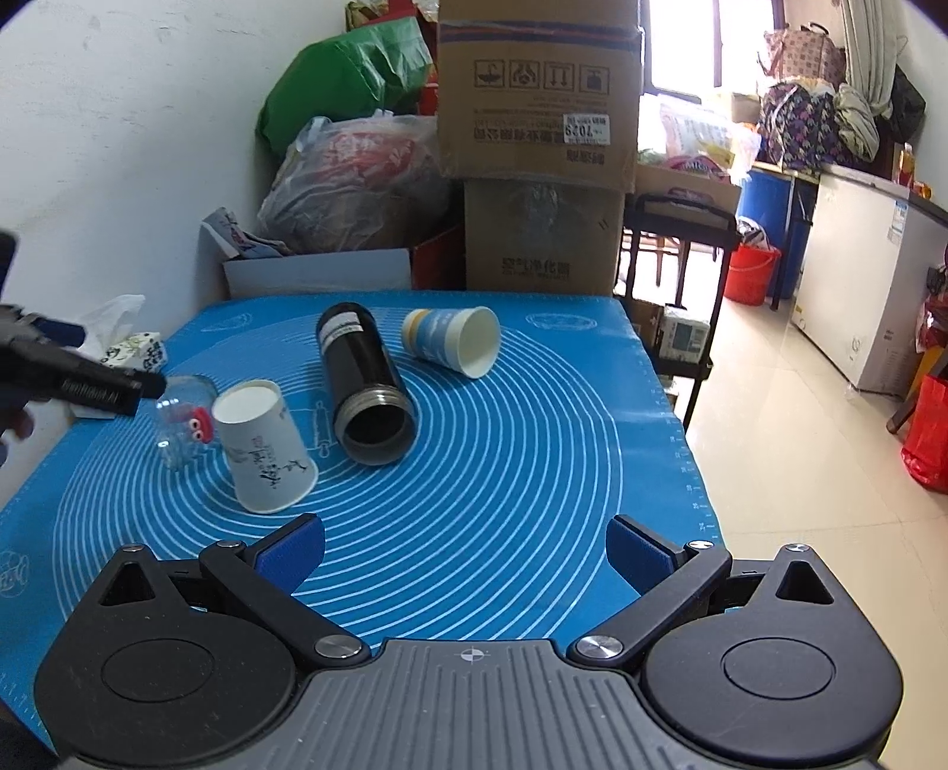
(1) In this image, is the blue-and-white paper cup located at column 452, row 340 narrower than 3.1 centimetres?
Solution: no
(2) Determine the length of the blue-and-white paper cup located at column 452, row 340. Answer in cm. Just the number.
Solution: 10.1
(3) Depth-wise, the black flask located at column 364, row 388 or the blue-and-white paper cup located at column 452, row 340: which comes first?
Solution: black flask
(4) Say which is more distant from the camera: the tissue box located at column 134, row 352 or the white paper cup located at column 263, row 453.
Solution: tissue box
